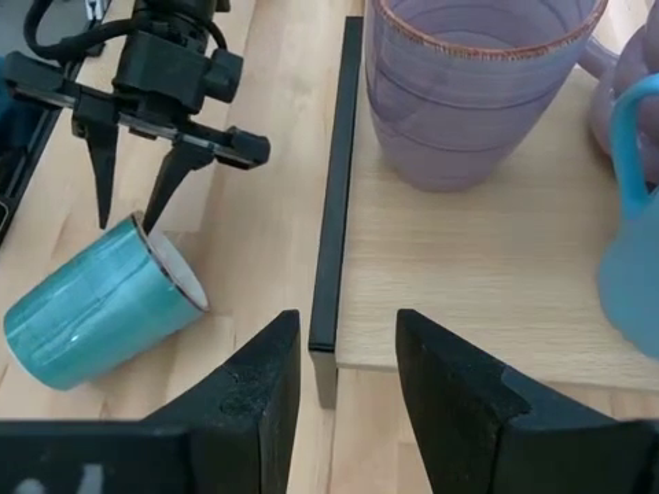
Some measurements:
### Does the width of the ribbed teal mug at x=124, y=295 exceed 3 centimetres? (yes/no)
Yes.

### Along the viewing direction, how far away is the lilac mug at x=471, y=59, in centimeters?
15.9 centimetres.

### The ribbed teal mug at x=124, y=295 — real length, in centimeters?
14.3 centimetres.

